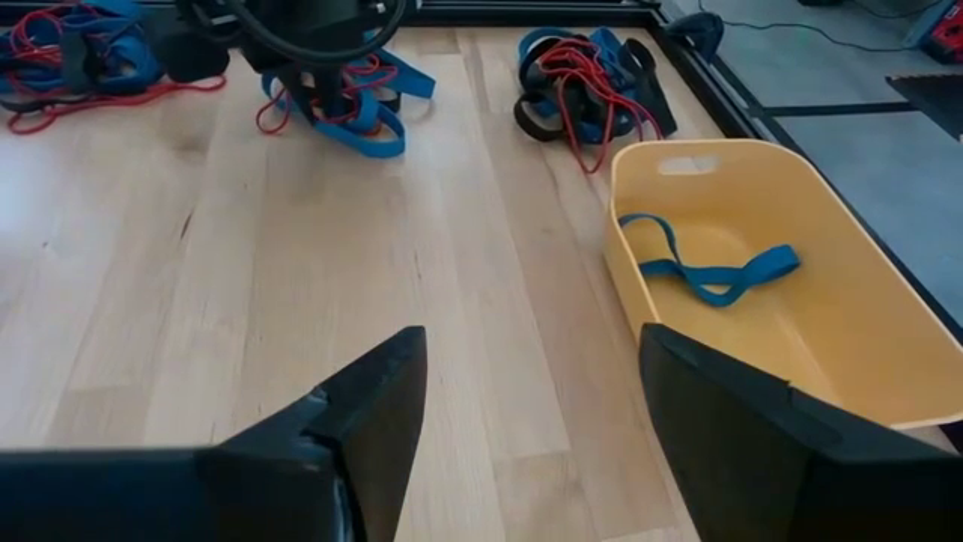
From the hand's current position, the yellow basket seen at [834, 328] is to the right.
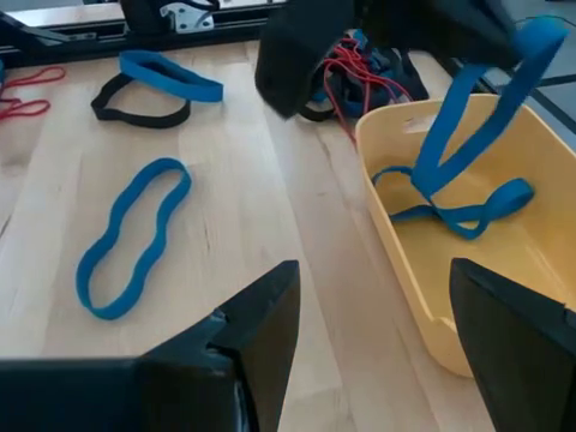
From the hand's current position, the yellow rounded plastic tub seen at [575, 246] is to the right.
